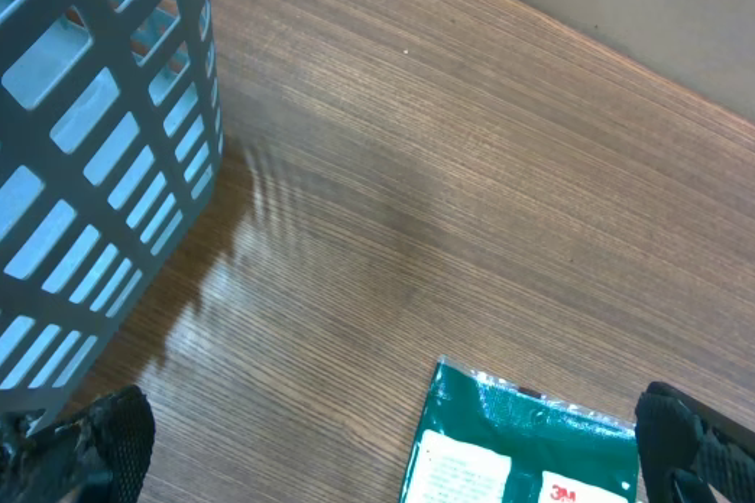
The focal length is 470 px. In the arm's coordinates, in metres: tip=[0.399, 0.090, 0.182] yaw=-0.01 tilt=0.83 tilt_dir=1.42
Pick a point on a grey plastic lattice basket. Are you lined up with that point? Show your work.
Grey plastic lattice basket: pixel (80, 133)
Going straight down, the gripper lands at: (345, 420)
Offset right in the picture ~ -0.095 m
Offset up in the picture ~ 0.081 m
Picture right, in the arm's axes = (cos(yaw), sin(yaw)) = (cos(-0.01), sin(-0.01)) = (1.000, -0.010)
Picture up, in the arm's axes = (-sin(yaw), cos(yaw)) = (0.010, 1.000)
Move = offset right * picture right + offset up * picture up = -0.095 * (1.000, -0.010) + 0.081 * (0.010, 1.000) = (-0.094, 0.082) m
New position = tip + move = (0.399, 0.090) + (-0.094, 0.082) = (0.305, 0.172) m
Length of the move = sqrt((-0.094)**2 + 0.082**2) = 0.125 m
Lined up (within 0.02 m)? 0.125 >= 0.02, so no
